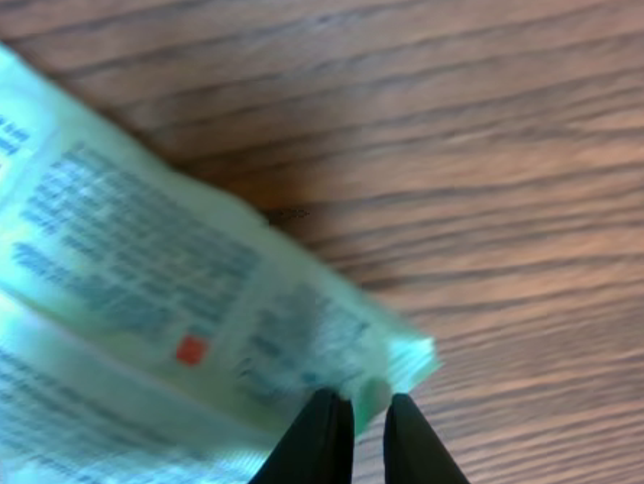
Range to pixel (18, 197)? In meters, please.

It's roughly 0.094 m from the lens.

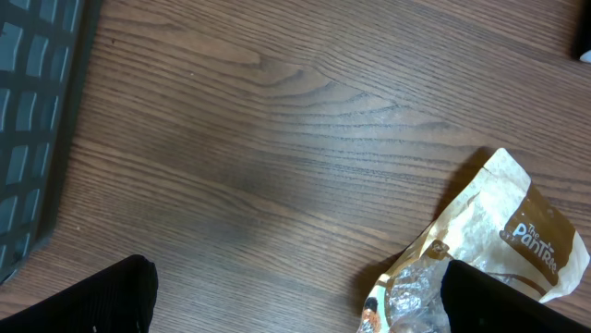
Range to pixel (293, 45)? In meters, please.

It's roughly 0.269 m from the lens.

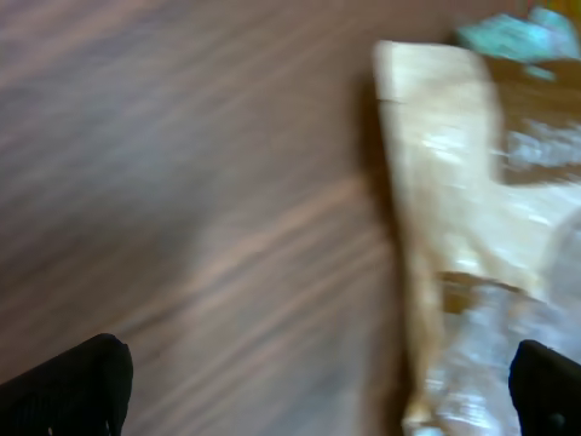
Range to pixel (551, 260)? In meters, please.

It's roughly 0.161 m from the lens.

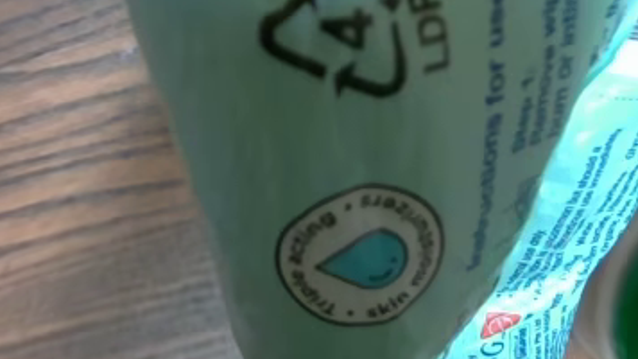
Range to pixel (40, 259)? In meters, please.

It's roughly 0.166 m from the lens.

